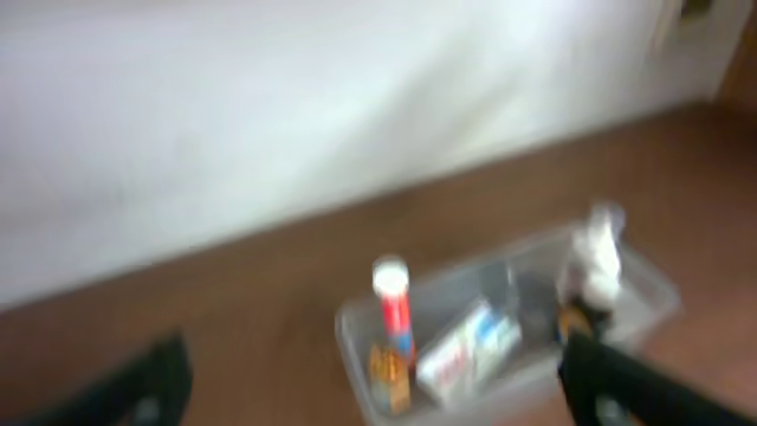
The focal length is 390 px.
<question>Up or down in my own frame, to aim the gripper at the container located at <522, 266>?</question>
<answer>Down.</answer>
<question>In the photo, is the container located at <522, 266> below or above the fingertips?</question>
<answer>Above.</answer>
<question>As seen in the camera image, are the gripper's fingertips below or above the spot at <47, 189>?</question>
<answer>Below.</answer>
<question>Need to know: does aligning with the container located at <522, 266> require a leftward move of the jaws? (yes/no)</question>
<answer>No.</answer>
